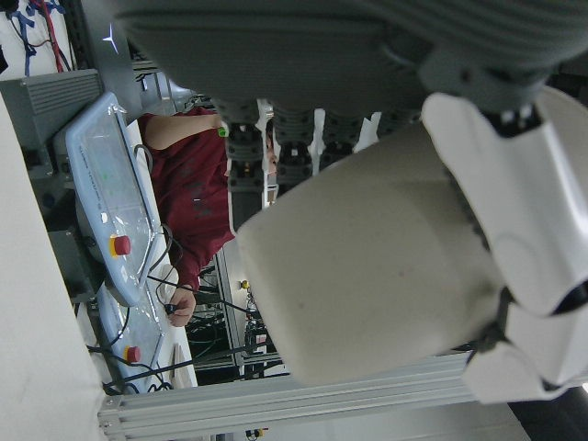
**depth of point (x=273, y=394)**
approx. 56.2 centimetres

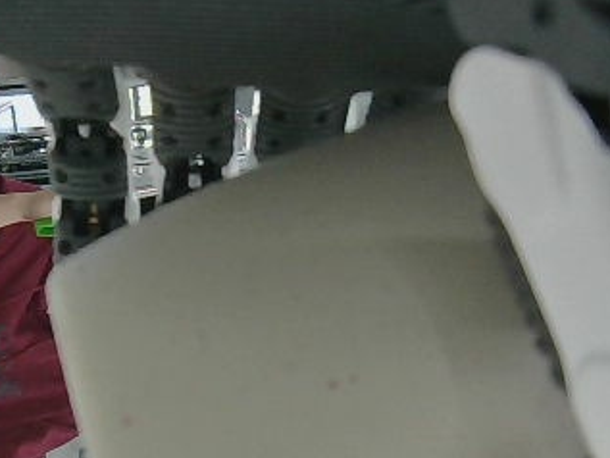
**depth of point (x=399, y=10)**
approx. 8.8 centimetres

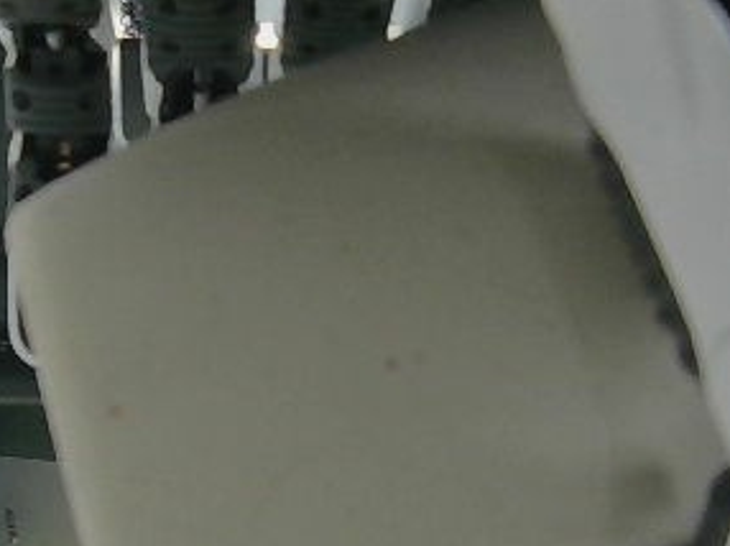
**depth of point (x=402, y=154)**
approx. 11.3 centimetres

